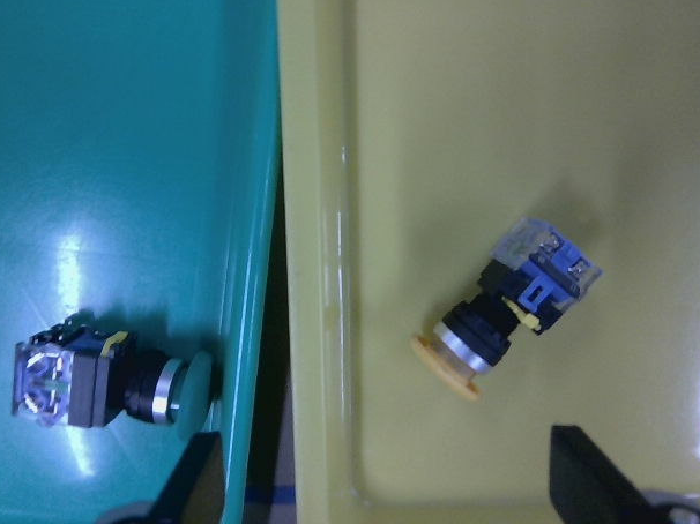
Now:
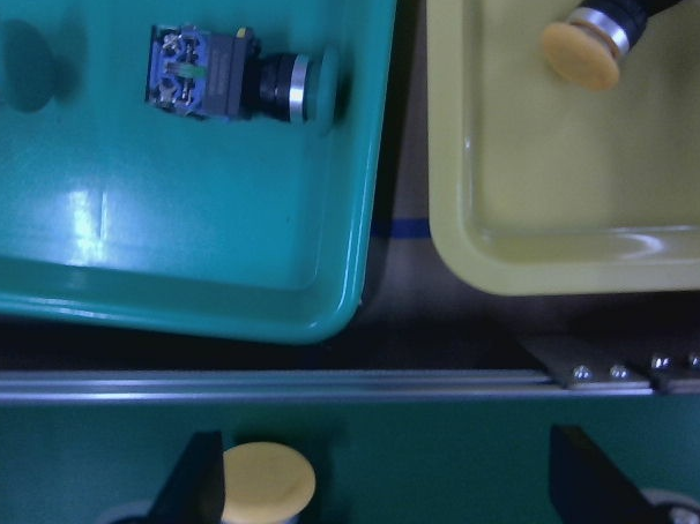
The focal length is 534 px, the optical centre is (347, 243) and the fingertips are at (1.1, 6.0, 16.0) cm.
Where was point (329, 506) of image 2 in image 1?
out of view
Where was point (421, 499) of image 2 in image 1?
out of view
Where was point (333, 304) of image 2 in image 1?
out of view
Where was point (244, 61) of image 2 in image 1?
[108, 377]
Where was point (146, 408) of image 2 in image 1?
out of view
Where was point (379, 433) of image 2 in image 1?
out of view
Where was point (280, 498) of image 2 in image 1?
out of view
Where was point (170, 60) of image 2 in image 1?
[35, 376]
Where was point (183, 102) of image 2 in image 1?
[49, 413]
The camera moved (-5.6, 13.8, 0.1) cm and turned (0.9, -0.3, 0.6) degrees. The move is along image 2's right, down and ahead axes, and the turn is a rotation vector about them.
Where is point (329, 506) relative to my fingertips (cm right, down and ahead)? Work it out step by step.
Same point in image 1: out of view, so can't triangulate
Depth ≈ 20.3 cm
Right of the camera = (x - centre x) · depth / focal length = (329 - 347) · 20.3 / 534 = -0.7 cm
Down from the camera = (y - centre y) · depth / focal length = (506 - 243) · 20.3 / 534 = 10.0 cm
From the fingertips = (right, down, depth) - fingertips = (-0.7, 10.0, 20.3) - (1.1, 6.0, 16.0) = (-1.8, 4.0, 4.3) cm
If I closed now, would that point be between the fingertips? no
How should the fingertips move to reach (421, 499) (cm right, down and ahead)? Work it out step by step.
Same point in image 1: out of view, so can't triangulate
Depth ≈ 20.3 cm
Right of the camera = (x - centre x) · depth / focal length = (421 - 347) · 20.3 / 534 = 2.8 cm
Down from the camera = (y - centre y) · depth / focal length = (499 - 243) · 20.3 / 534 = 9.7 cm
From the fingertips = (right, down, depth) - fingertips = (2.8, 9.7, 20.3) - (1.1, 6.0, 16.0) = (1.7, 3.7, 4.3) cm
If I closed now, would that point be between the fingertips? no
